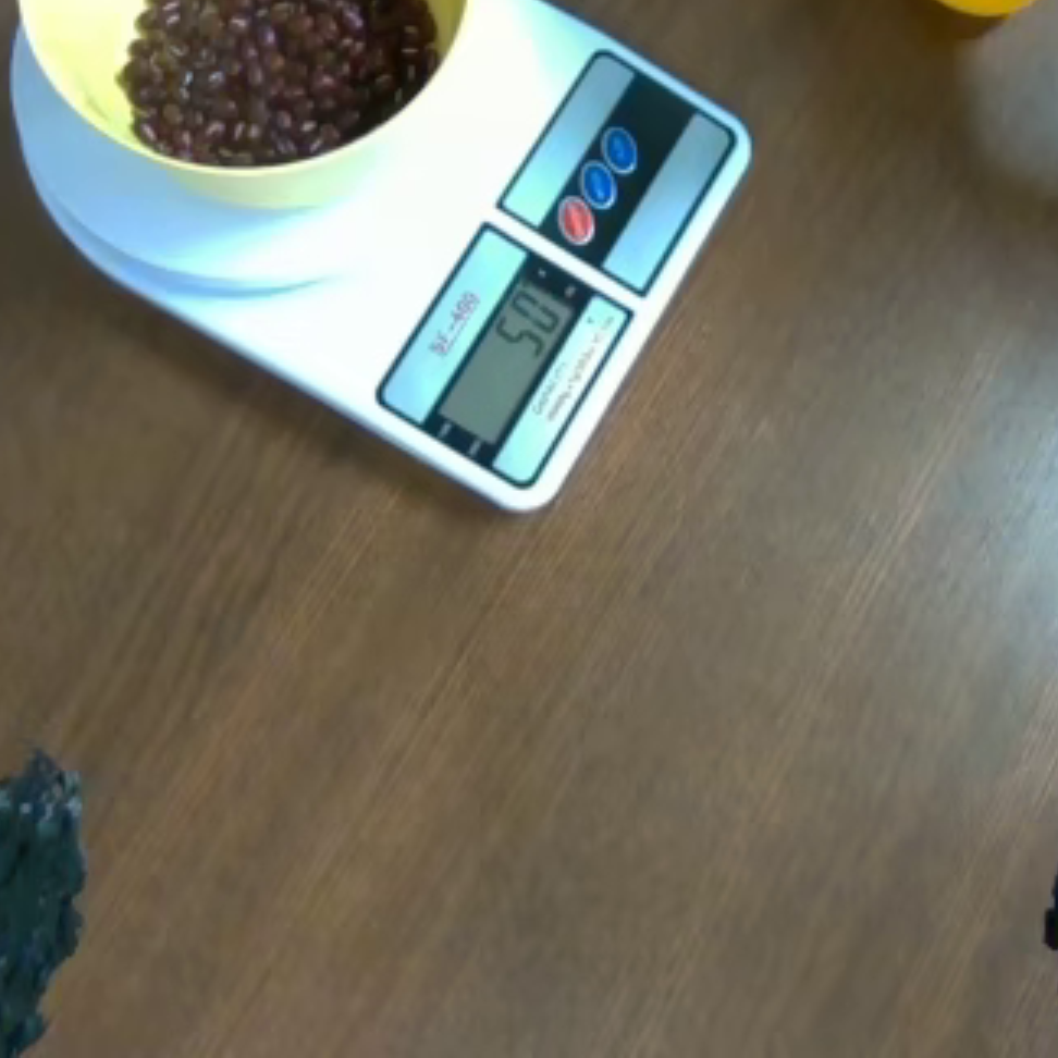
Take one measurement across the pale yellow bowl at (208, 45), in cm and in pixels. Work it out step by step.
Real size ≈ 11.2 cm
Endpoints: (34, 45), (452, 45)
Apparent size = 452 - 34 = 418 px
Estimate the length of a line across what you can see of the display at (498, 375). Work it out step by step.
Real size ≈ 5.1 cm
Endpoints: (466, 428), (550, 292)
Apparent size = sqrt((550 - 466)^2 + (428 - 292)^2) = 160 px
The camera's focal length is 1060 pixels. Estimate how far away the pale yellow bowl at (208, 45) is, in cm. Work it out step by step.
Depth = focal length * real size / apparent size = 1060 * 11.2 / 418 = 28.4 cm
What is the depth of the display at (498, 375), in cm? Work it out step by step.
Depth = focal length * real size / apparent size = 1060 * 5.1 / 160 = 33.8 cm
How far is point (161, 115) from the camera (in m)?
0.310
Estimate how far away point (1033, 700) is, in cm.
33.6
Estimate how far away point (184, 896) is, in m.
0.309
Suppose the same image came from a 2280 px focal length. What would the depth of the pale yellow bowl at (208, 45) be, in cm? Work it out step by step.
Depth = focal length * real size / apparent size = 2280 * 11.2 / 418 = 61.1 cm
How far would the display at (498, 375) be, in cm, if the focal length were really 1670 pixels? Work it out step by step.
Depth = focal length * real size / apparent size = 1670 * 5.1 / 160 = 53.2 cm
